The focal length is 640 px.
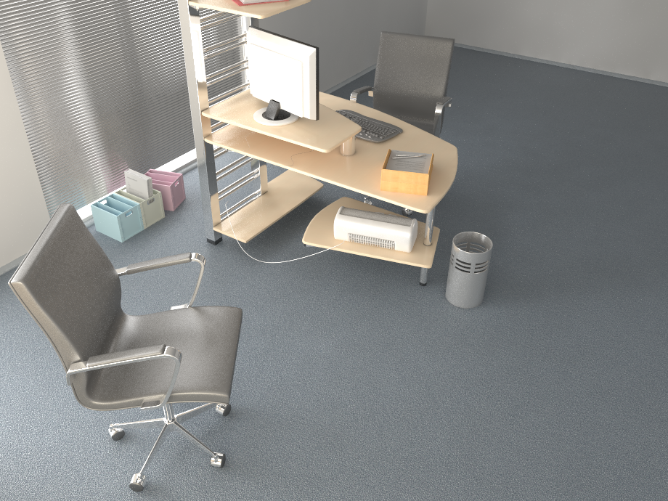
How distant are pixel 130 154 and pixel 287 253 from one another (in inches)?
54.4

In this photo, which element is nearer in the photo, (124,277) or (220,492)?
(220,492)

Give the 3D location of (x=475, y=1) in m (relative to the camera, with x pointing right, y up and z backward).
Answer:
(1.54, 2.71, -6.99)

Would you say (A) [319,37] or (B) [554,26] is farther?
(B) [554,26]

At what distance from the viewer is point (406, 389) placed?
120 inches

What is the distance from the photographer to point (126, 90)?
4196 millimetres

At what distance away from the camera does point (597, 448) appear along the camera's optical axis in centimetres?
279

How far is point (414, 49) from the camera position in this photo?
4.17 meters

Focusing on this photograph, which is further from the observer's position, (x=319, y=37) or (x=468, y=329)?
(x=319, y=37)

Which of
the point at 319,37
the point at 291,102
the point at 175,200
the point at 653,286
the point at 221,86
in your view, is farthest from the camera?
the point at 319,37

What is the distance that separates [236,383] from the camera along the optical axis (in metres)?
3.07

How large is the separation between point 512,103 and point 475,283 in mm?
3068

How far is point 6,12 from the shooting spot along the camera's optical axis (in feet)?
11.0

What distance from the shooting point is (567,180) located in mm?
4748

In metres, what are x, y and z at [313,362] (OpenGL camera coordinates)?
(-0.10, -0.55, -3.19)

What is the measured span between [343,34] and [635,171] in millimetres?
2861

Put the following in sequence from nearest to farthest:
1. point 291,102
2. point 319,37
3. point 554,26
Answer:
point 291,102, point 319,37, point 554,26

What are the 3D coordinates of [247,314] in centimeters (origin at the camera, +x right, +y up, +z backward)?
(-47, -35, -348)

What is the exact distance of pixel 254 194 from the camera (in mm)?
4233

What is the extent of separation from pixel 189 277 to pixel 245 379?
0.90 metres

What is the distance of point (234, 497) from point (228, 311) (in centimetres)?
74

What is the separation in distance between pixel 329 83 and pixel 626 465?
4.39m

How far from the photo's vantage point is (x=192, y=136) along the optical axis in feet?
15.9
